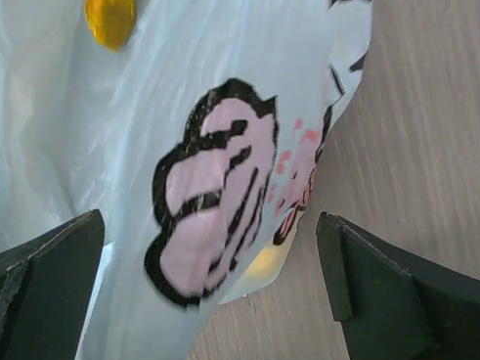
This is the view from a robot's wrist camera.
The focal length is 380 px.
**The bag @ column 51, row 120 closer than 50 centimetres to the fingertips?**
yep

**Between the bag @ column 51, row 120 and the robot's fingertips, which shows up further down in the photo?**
the robot's fingertips

